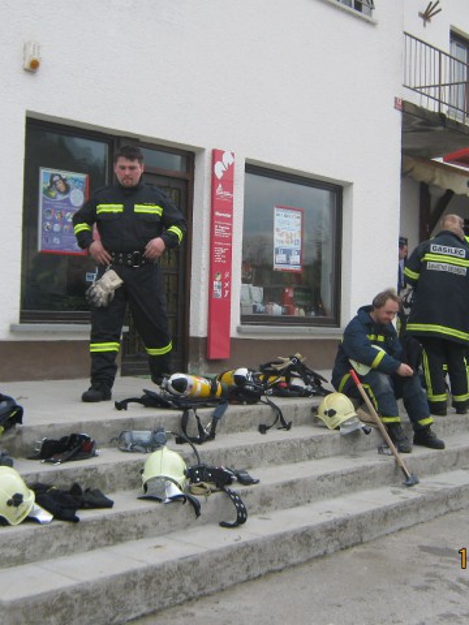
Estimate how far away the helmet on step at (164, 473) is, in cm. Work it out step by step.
Endpoints: (164, 446), (164, 502)
True span: about 33.6 cm
Apparent span = 502 - 446 = 56 px
Focal length: about 810 px
Depth = focal length * true span / apparent span = 810 * 33.6 / 56 = 486.0 cm
